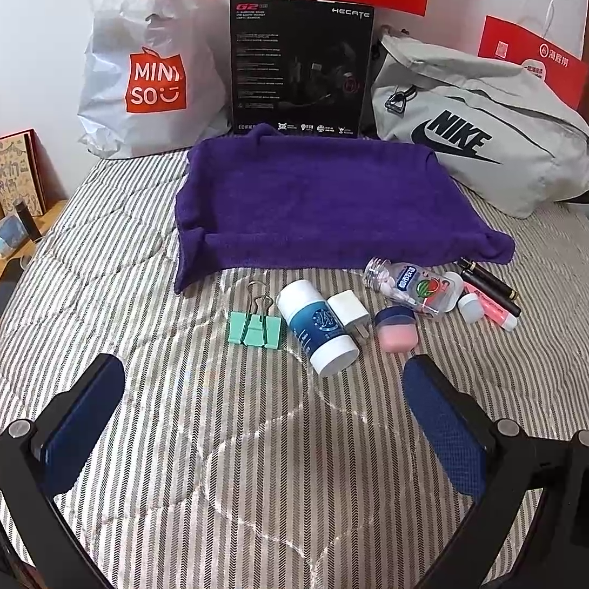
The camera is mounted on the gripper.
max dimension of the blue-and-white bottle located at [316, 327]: 8.0 cm
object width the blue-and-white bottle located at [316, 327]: 3.6 cm
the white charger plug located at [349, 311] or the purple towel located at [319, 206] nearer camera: The white charger plug
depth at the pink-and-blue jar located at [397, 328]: 25.7 cm
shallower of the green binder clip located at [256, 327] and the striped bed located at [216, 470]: The striped bed
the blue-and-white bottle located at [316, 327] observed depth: 24.2 cm
